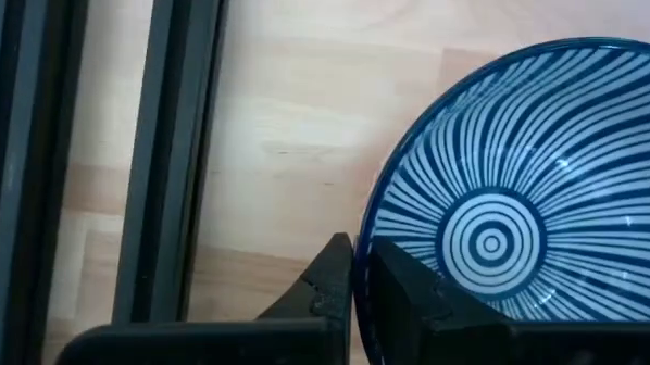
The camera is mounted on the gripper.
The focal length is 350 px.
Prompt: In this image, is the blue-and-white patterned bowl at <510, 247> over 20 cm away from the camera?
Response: no

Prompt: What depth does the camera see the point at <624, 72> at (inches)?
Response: approximately 4.2 in

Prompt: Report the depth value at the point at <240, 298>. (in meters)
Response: approximately 0.150 m

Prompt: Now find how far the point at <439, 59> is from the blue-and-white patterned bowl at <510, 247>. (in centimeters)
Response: approximately 8.1 cm

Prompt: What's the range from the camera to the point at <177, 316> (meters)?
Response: approximately 0.134 m

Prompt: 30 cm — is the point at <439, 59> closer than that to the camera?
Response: yes

